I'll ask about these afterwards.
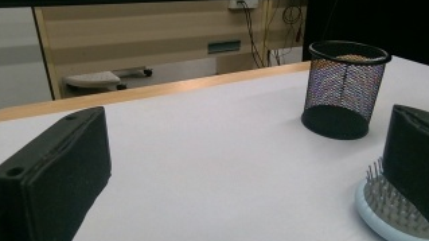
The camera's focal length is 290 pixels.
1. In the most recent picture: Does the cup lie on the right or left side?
right
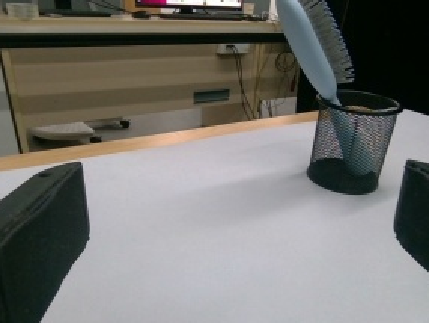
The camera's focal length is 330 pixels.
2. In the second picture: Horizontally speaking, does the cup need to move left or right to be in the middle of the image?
left
